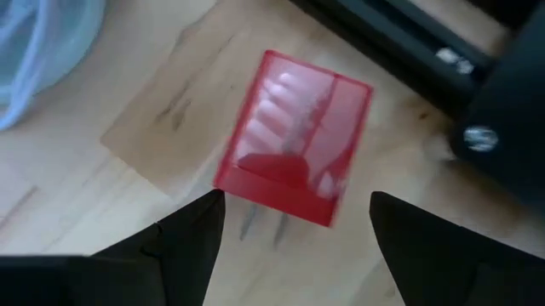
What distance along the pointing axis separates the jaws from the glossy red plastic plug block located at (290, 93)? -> roughly 0.028 m
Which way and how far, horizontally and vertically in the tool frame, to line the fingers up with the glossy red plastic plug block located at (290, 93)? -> 0.003 m to the left; 0.038 m up
